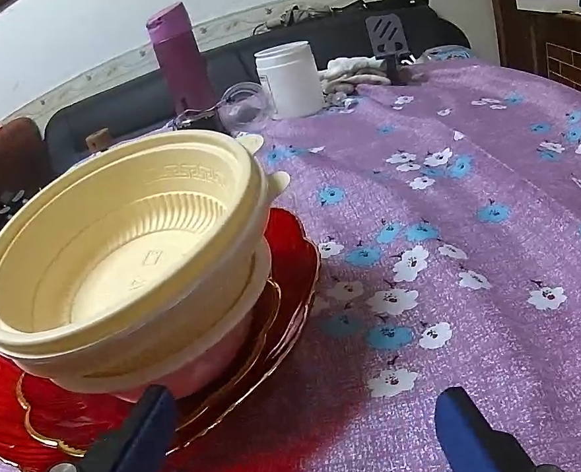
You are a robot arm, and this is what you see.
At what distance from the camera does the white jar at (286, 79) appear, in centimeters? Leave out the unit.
54.7
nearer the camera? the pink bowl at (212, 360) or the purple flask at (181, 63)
pink bowl
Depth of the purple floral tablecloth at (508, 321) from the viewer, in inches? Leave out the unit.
6.9
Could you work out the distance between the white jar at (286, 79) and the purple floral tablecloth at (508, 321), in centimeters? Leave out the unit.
46.8
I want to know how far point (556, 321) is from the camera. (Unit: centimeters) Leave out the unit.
16.9
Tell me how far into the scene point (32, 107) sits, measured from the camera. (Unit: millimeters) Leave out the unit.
1710
